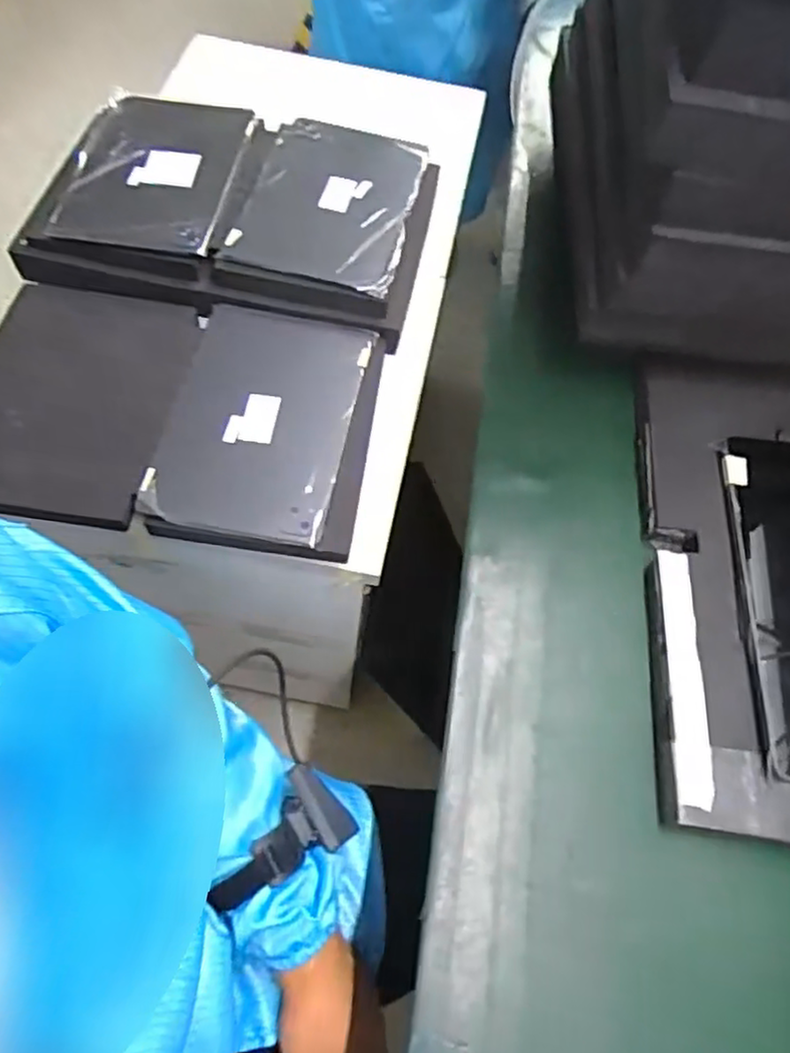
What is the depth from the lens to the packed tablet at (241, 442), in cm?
66.1
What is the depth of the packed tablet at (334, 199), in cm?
76.5
